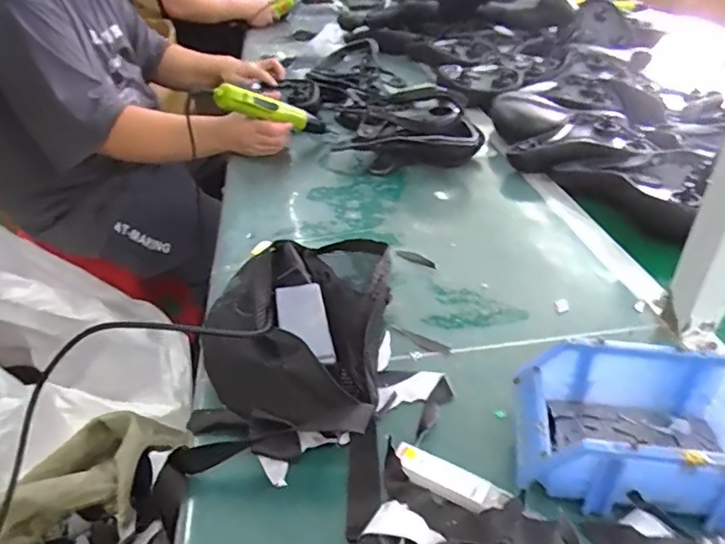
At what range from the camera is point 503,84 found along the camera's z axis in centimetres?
133.5

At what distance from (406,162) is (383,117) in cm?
14.4

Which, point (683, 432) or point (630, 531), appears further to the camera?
point (683, 432)

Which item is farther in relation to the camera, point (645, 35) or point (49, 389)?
point (645, 35)

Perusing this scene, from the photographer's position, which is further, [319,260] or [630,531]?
[319,260]

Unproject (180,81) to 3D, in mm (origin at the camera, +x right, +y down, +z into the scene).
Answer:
(-533, -558, 1617)

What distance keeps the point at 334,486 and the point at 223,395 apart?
0.420 feet

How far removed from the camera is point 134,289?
131.9 centimetres

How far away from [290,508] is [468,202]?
2.008ft

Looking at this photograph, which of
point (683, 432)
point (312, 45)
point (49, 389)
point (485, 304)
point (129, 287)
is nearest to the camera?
point (683, 432)

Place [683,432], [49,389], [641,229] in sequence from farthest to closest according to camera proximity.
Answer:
[49,389], [641,229], [683,432]

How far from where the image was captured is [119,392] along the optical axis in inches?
48.82

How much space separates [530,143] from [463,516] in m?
0.705

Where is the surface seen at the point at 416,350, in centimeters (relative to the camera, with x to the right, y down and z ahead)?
(5.7, 8.3, 58.4)

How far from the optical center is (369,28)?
188.9 cm

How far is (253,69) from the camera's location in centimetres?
133.9

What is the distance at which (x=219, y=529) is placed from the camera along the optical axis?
1.423 ft

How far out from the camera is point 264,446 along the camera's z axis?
46.4 centimetres

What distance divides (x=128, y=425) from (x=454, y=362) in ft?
1.793

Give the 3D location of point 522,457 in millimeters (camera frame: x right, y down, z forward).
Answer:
(125, 145, 432)

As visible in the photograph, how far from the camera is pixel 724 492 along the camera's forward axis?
387 millimetres

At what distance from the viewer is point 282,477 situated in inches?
18.10

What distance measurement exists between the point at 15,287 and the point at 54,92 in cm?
42.4
